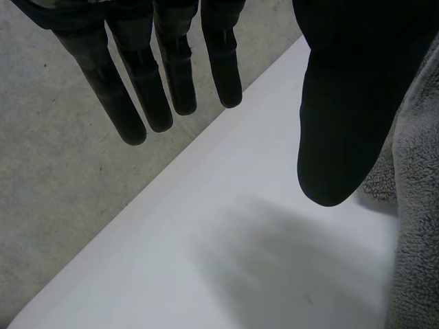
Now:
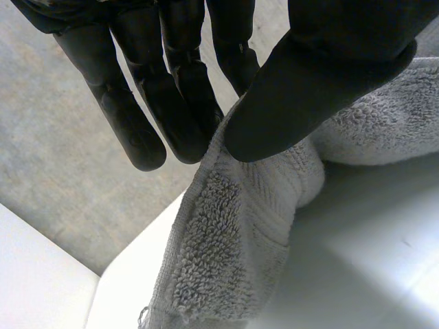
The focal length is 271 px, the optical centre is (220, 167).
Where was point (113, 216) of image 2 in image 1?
[23, 255]
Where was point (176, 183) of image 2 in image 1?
[103, 212]
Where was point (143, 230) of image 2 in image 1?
[63, 268]
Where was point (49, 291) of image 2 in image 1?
out of view
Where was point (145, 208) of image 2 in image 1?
[65, 243]
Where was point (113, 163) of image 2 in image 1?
[23, 193]
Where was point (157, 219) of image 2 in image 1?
[80, 254]
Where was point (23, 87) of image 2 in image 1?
out of view
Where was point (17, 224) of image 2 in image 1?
out of view
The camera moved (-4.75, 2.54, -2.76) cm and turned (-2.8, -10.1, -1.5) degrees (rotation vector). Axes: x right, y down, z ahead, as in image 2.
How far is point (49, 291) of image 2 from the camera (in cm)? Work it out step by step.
In image 1: out of view, so can't triangulate
Depth by eye ~ 48.6 cm
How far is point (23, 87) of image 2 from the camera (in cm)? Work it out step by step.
In image 1: out of view, so can't triangulate
Depth by eye ~ 55.5 cm
